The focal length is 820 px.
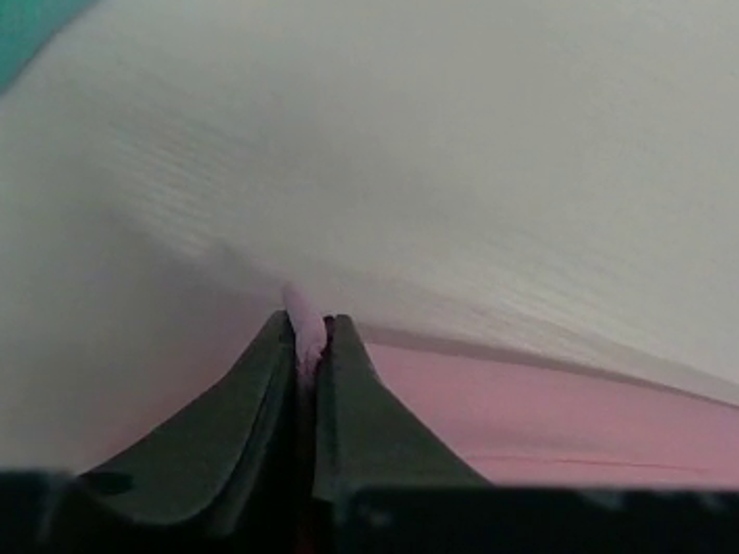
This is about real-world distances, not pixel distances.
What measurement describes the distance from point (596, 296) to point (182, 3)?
0.399 ft

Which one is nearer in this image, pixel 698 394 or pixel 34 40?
pixel 34 40

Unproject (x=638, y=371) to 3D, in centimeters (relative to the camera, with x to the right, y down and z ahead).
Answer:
(7.0, 2.4, 21.6)

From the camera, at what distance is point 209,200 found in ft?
0.552

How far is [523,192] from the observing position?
0.196 metres

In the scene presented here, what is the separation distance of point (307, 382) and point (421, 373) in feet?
0.275

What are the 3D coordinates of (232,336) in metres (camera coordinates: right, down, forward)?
(-0.029, 0.012, 0.174)

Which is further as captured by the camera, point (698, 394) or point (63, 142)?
point (698, 394)

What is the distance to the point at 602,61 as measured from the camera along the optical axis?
19.9 cm

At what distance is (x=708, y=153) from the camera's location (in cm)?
21.6

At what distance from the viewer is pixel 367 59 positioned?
0.580ft

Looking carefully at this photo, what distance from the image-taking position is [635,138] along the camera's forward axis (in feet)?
0.677

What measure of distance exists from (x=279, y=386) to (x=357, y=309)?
79mm

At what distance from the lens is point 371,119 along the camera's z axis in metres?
0.179

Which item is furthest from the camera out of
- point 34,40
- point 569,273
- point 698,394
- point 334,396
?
point 698,394

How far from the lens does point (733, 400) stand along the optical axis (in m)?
0.230

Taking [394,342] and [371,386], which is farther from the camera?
[394,342]

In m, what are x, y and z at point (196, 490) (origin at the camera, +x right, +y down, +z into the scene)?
(-0.015, 0.019, 0.072)

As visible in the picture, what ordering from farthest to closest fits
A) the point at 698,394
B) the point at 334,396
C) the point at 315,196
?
1. the point at 698,394
2. the point at 315,196
3. the point at 334,396

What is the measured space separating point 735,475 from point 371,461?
0.613 ft

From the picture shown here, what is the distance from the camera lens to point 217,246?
0.559 ft

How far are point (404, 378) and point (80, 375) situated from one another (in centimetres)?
7.2

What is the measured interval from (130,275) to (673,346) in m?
0.141
